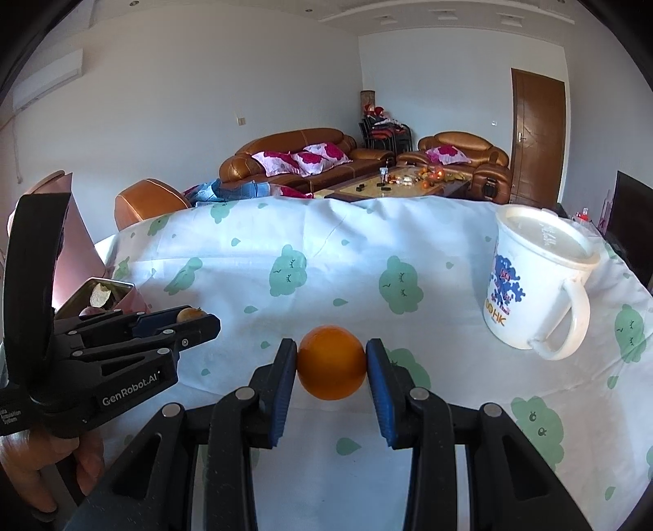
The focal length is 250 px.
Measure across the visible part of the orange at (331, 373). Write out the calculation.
True size ≈ 3.7 cm
Endpoints: (331, 325), (331, 400)
Size in pixels = 400 - 325 = 75 px
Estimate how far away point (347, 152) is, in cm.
314.3
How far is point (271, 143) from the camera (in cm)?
246.4
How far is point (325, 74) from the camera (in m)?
2.832
